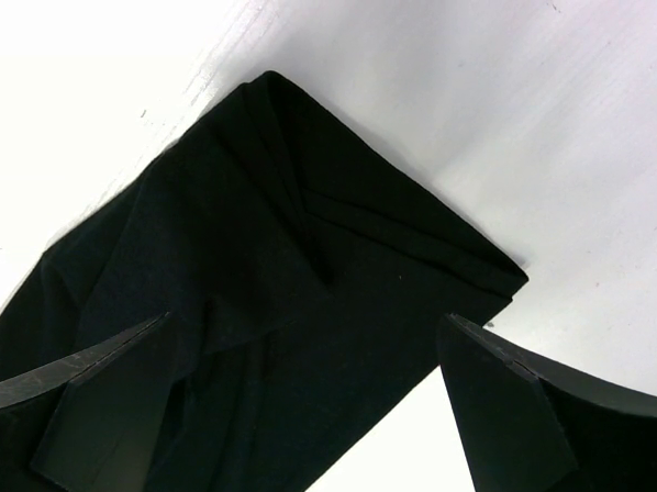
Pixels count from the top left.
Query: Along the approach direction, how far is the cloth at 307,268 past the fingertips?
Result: That'd be 4 centimetres.
